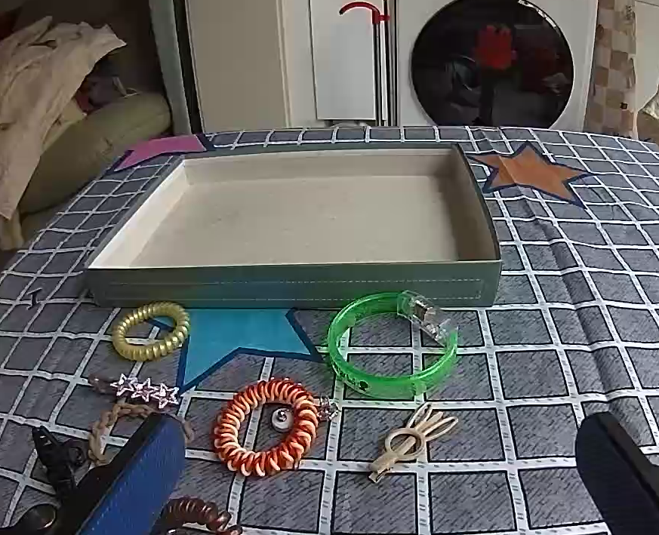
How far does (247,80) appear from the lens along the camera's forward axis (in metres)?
1.15

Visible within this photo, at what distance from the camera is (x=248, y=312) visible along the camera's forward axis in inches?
12.24

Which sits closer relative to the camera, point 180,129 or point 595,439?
point 595,439

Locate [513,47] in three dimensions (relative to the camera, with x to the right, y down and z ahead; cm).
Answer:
(52.7, -66.1, 118.6)

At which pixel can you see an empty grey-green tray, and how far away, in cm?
(300, 290), 29.7 cm

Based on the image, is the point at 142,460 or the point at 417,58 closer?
the point at 142,460

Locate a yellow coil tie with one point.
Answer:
(149,329)

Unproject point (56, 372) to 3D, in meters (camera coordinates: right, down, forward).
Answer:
(-0.189, 0.069, 0.273)

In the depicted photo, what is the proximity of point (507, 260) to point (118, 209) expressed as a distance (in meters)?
0.40

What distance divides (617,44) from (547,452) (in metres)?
1.47

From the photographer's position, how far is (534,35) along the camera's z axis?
3.777 ft

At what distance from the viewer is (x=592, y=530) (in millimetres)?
158

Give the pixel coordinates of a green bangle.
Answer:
(390, 348)

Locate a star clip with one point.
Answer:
[141, 387]

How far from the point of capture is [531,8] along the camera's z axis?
1.11 metres

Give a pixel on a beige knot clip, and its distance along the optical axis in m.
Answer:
(408, 438), 0.215 m

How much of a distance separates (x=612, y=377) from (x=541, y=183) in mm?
266

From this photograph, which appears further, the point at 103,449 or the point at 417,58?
the point at 417,58

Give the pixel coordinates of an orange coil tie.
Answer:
[266, 424]

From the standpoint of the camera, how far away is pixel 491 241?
304 millimetres

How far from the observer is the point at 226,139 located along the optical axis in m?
0.61

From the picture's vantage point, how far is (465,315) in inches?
11.33

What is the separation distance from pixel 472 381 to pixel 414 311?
0.192ft
